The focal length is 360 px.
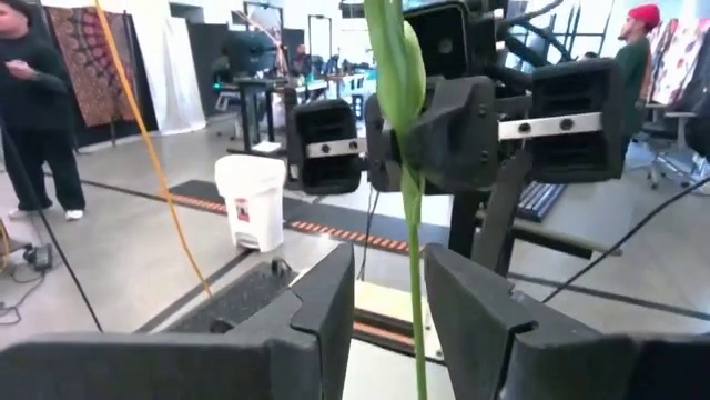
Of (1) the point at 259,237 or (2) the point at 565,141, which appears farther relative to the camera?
(1) the point at 259,237

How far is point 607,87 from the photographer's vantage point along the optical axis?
172mm

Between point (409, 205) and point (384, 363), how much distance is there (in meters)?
0.504

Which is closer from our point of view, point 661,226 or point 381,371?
point 381,371

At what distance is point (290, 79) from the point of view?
3691mm

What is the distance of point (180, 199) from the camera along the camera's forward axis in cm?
328.0

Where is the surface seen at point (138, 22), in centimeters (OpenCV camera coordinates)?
(-281.9, -231.4, 456.5)

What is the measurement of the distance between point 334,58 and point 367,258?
3.608 m

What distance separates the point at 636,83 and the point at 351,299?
11.185 ft

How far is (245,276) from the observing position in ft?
4.214

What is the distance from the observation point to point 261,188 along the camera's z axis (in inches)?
89.33

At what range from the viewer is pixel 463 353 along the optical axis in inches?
3.24

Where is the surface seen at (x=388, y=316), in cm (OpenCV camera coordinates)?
(5.8, 21.1, 67.4)

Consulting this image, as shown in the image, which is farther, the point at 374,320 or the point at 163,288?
the point at 163,288

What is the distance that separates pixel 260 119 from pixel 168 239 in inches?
87.29

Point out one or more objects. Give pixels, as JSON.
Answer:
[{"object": "stem", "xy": [416, 277]}]

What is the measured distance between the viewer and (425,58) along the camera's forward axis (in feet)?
0.707

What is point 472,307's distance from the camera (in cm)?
7.7
